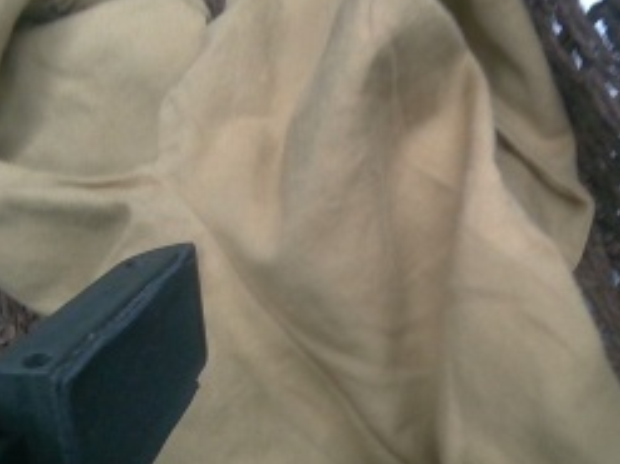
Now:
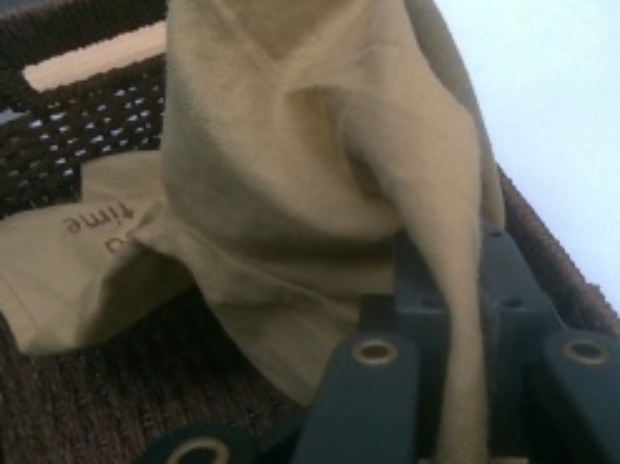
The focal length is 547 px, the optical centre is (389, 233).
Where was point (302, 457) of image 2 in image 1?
on the gripper
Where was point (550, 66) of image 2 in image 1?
out of view
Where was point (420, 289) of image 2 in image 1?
on the gripper
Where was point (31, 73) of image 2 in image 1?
out of view
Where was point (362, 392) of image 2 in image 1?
on the gripper
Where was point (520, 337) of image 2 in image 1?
on the gripper
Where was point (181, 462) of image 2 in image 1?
on the gripper
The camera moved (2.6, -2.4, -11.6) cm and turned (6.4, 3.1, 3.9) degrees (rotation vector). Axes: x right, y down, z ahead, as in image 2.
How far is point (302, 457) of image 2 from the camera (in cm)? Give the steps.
Same point in image 1: it moves with the camera, so can't triangulate
Depth by eye ≈ 5.5 cm
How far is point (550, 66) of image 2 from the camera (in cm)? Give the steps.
Same point in image 1: out of view, so can't triangulate
Depth by eye ≈ 40.3 cm
